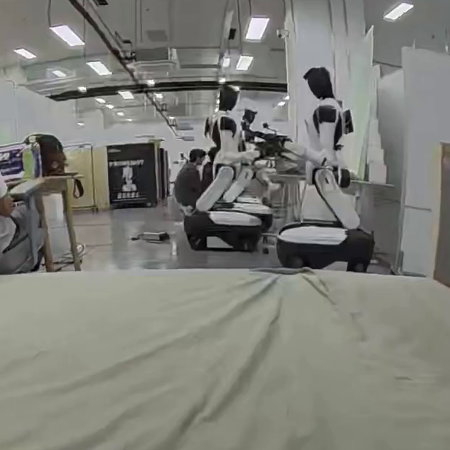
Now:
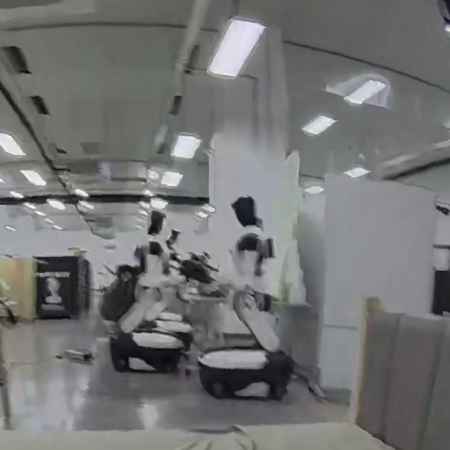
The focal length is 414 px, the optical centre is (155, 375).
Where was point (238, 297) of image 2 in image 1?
[316, 171]
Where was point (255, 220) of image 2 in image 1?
[331, 94]
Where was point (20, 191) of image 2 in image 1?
[86, 84]
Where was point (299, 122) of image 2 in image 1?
[377, 7]
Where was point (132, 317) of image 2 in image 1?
[208, 197]
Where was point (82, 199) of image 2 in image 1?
[153, 88]
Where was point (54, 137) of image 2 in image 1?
[117, 28]
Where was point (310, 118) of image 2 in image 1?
[388, 4]
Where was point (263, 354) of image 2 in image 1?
[343, 231]
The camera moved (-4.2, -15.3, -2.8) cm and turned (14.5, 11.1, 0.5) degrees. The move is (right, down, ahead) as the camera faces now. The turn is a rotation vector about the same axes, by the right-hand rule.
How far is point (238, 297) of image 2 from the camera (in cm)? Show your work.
Match in image 1: (316, 171)
Lens distortion: too large to triangulate
Depth ≈ 307.9 cm
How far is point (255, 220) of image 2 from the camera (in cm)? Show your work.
Match in image 1: (331, 94)
Lens distortion: too large to triangulate
Depth ≈ 297.1 cm
